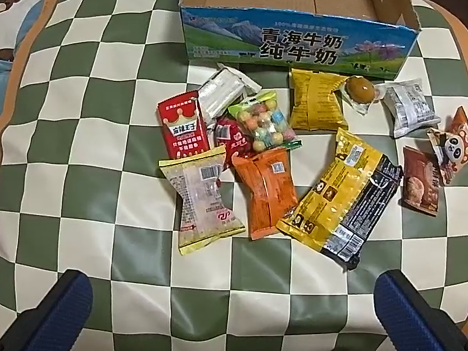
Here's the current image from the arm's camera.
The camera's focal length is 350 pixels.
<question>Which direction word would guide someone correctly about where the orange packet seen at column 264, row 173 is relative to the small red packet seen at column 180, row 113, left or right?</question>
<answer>right</answer>
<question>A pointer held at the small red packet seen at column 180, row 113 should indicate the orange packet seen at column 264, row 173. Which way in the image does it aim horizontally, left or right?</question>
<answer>right</answer>
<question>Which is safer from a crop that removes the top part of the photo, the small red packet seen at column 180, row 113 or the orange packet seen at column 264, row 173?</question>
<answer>the orange packet</answer>
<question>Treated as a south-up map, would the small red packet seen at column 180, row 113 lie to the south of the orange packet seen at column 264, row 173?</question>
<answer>yes</answer>
